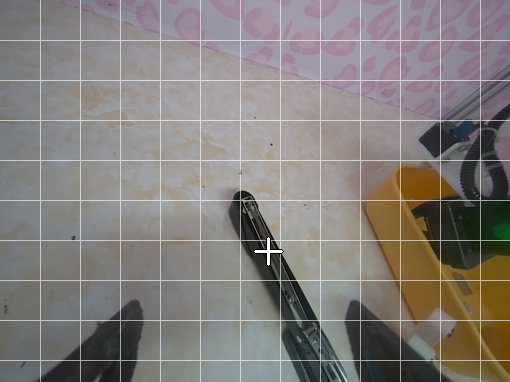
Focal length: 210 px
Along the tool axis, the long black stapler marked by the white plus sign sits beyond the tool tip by 0.107 metres.
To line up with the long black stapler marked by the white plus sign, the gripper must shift right.
